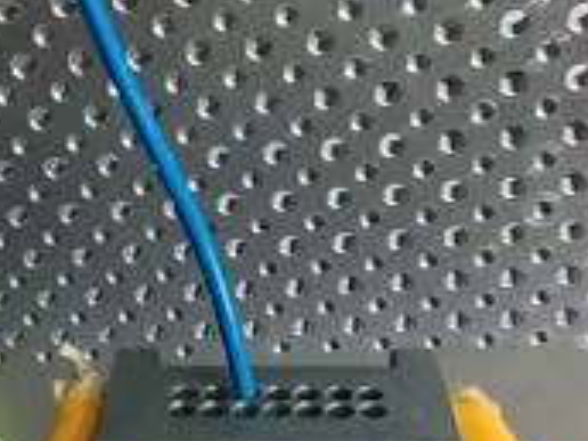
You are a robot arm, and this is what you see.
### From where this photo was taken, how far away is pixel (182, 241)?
382 mm.

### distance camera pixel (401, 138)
350 mm.

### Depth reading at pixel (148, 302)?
401 mm.

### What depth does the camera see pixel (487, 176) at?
356 mm.

